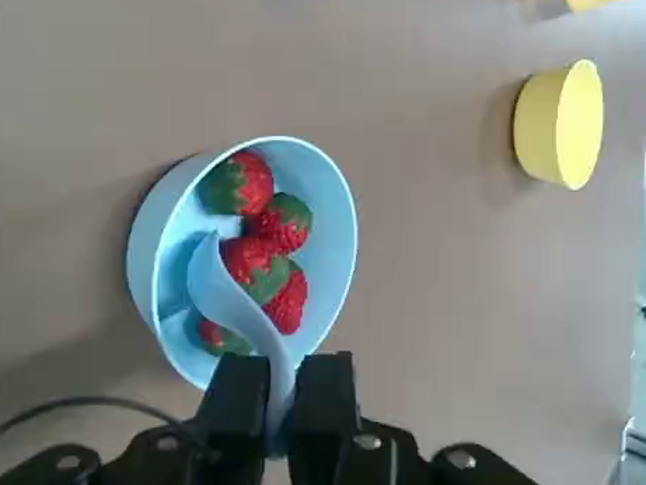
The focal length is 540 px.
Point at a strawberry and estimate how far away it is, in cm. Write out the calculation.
Pixel: (237, 188)
Edges: (236, 153), (236, 213)
Apparent size = 213 - 153 = 60 px
True size ≈ 2.8 cm
Depth = focal length · true size / apparent size = 540 · 2.8 / 60 = 25.2 cm
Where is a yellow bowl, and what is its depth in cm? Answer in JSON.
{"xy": [571, 132], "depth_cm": 54.1}
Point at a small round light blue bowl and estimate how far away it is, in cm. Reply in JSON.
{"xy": [168, 304], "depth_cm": 25.5}
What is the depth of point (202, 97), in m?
0.266
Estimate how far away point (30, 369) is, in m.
0.224
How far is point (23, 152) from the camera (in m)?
0.211
